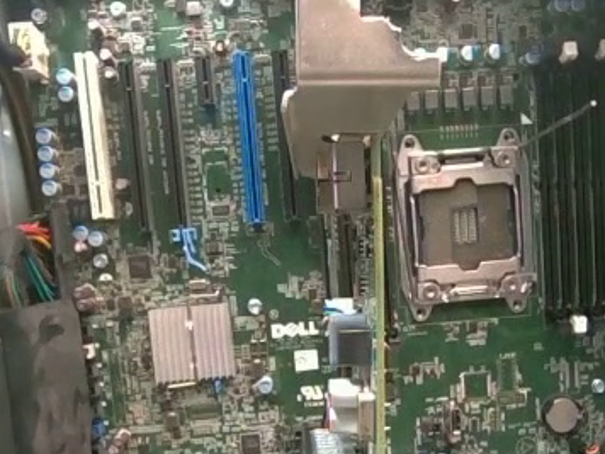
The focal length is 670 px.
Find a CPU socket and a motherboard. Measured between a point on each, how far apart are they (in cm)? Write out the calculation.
CPU socket: at (463, 213), depth: about 37.3 cm
Motherboard: at (220, 286), depth: about 37.2 cm
Offset across the image: about 14.1 cm
Depth offset = 37.3 - 37.2 = 0.1 cm
Total distance = sqrt(offset across the image^2 + depth offset^2) = sqrt(14.1^2 + 0.1^2) = 14.1 cm
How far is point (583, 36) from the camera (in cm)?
36.4
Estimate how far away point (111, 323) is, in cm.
37.2
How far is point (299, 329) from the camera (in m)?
0.38
